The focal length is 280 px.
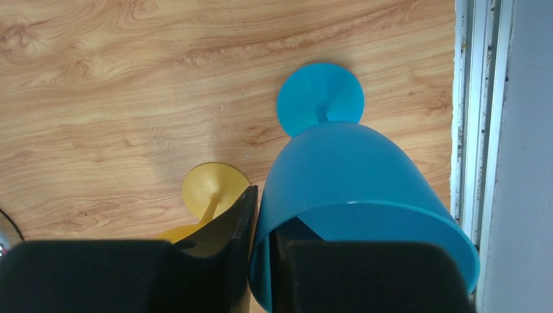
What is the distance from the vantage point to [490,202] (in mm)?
326

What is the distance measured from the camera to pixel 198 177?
27.9cm

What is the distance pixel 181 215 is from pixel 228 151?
0.312ft

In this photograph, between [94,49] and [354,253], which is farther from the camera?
[94,49]

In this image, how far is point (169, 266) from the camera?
0.032 meters

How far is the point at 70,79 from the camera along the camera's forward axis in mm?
249

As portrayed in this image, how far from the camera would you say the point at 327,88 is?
0.229m

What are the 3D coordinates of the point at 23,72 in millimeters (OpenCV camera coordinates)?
(-225, -74, 250)

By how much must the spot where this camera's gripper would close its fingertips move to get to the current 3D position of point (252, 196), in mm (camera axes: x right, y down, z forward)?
(-3, -1, -27)

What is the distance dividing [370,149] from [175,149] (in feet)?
0.692

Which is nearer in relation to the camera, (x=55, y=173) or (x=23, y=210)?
(x=55, y=173)

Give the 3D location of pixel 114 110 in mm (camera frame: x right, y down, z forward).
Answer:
(-148, -41, 259)

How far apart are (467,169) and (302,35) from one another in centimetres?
23.9

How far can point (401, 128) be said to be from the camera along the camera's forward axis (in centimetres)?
24.8

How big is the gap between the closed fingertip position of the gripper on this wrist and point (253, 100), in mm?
119

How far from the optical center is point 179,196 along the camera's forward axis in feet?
0.960

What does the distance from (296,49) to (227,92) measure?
0.069 meters

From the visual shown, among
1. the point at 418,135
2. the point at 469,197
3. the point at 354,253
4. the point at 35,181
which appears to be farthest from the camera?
the point at 469,197

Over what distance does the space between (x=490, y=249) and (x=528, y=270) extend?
2.36 inches

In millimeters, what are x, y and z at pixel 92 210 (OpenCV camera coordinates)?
(-201, 62, 308)

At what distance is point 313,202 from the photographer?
87 mm

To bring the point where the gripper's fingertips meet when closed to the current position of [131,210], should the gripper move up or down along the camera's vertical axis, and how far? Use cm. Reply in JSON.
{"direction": "down", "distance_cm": 4.2}

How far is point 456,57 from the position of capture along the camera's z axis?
233mm

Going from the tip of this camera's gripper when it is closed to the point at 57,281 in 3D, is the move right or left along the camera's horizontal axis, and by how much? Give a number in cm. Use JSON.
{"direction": "left", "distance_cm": 1.8}

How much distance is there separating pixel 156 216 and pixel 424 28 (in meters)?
0.309

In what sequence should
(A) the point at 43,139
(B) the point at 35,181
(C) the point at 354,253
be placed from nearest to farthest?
(C) the point at 354,253 → (A) the point at 43,139 → (B) the point at 35,181
